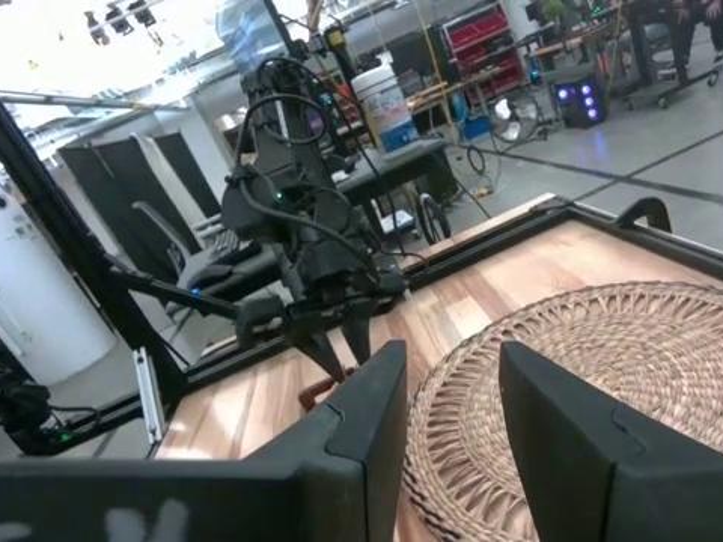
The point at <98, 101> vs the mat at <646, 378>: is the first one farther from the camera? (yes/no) yes
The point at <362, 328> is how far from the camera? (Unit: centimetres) 54
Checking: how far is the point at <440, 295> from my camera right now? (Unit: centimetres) 77
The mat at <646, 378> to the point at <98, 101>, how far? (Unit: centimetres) 547
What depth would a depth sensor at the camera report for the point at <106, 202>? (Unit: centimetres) 357
